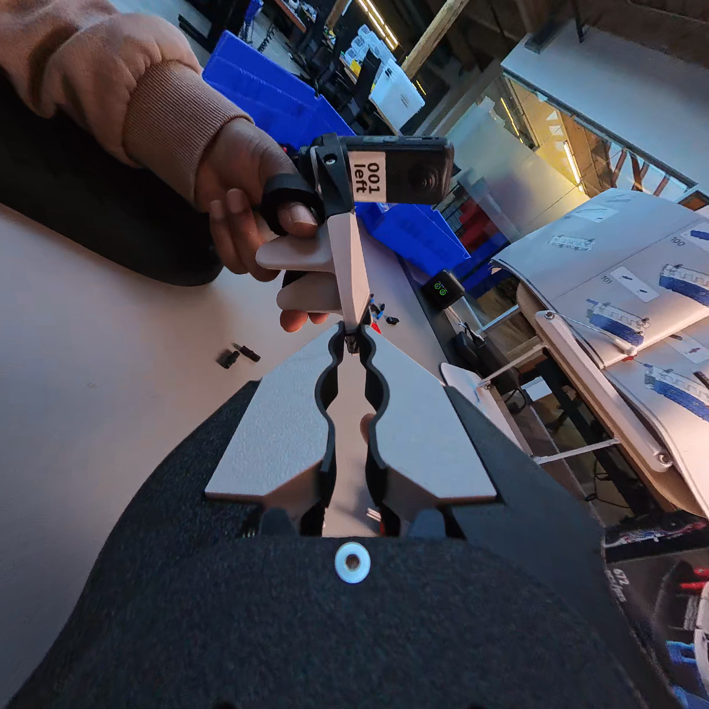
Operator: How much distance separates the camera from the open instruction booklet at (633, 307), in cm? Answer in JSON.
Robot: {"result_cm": 35.3}
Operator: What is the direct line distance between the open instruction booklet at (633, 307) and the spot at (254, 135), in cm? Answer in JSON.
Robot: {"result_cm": 43.6}
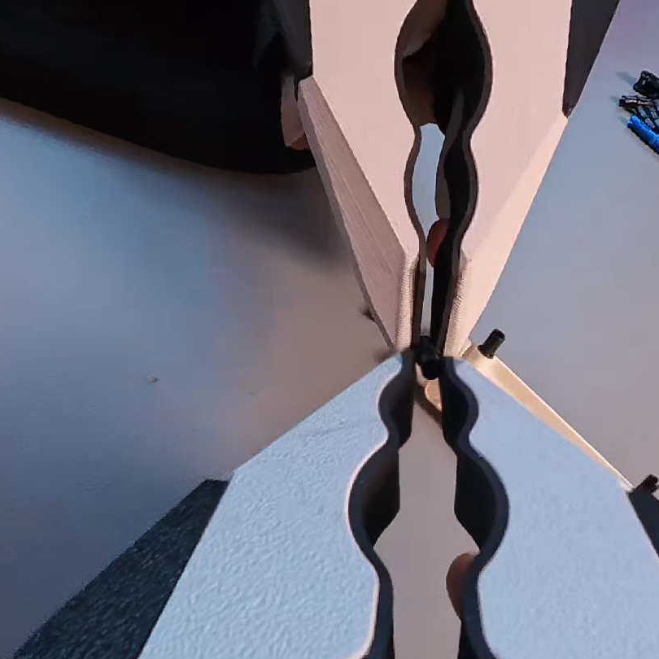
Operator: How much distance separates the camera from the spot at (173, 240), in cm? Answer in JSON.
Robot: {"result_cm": 23.0}
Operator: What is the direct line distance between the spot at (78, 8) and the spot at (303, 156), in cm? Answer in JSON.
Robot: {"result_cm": 9.0}
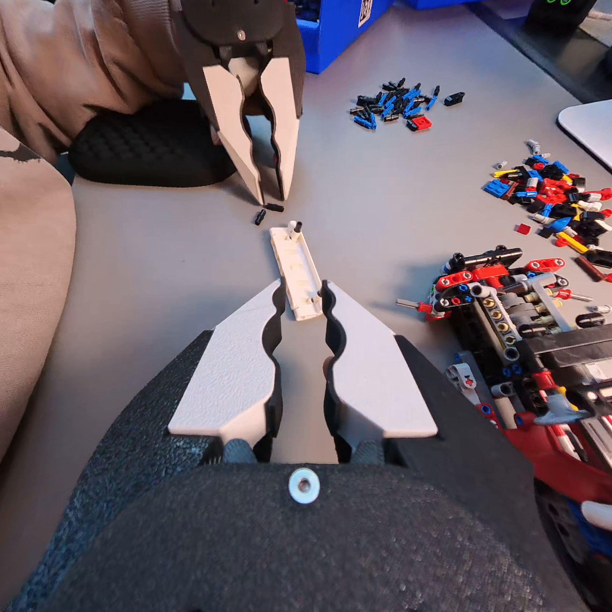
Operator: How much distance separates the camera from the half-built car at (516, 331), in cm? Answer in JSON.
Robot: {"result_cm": 14.7}
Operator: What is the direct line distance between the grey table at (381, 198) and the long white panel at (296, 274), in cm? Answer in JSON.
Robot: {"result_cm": 11.8}
